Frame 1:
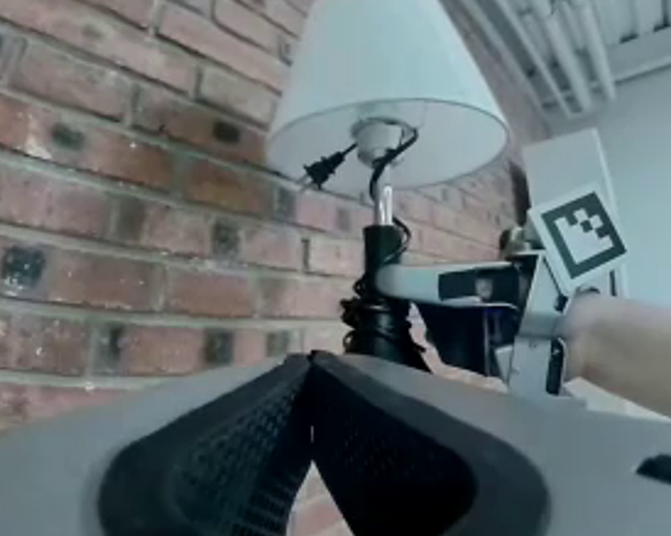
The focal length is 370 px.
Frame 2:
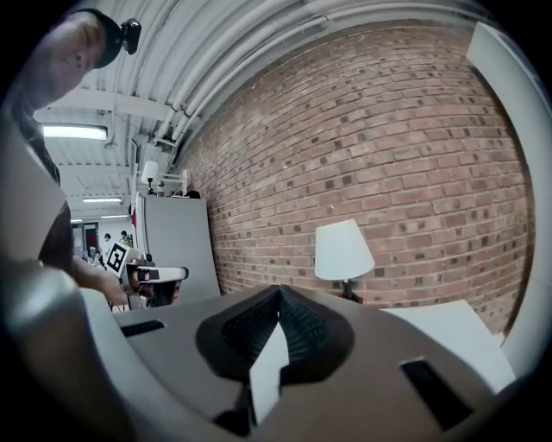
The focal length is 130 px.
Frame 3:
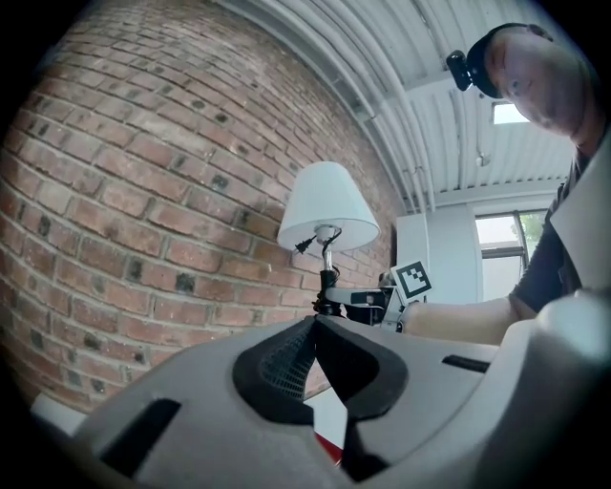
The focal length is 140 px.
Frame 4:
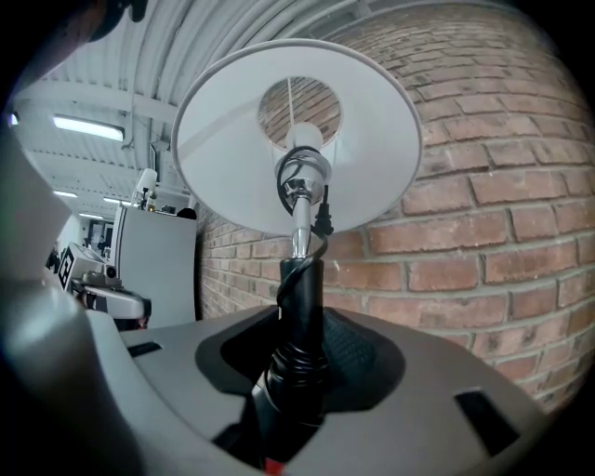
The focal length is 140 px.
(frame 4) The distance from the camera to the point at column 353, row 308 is 23 cm.
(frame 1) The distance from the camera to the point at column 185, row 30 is 35 cm.
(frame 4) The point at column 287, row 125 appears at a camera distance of 42 cm.
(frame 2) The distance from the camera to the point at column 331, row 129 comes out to 52 cm.
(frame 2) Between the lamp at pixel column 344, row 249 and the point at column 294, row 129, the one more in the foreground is the lamp at pixel column 344, row 249.
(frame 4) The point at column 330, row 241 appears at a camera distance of 28 cm.
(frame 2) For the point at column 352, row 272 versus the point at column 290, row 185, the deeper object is the point at column 290, row 185.
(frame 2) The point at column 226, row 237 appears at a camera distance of 101 cm.
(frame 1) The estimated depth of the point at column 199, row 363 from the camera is 37 cm.
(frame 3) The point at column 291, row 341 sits 8 cm from the camera.
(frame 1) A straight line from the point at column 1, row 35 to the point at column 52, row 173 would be 14 cm long.
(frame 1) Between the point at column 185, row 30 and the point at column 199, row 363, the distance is 37 cm.
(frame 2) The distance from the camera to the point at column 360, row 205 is 49 cm.
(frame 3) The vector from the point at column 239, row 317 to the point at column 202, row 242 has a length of 19 cm.
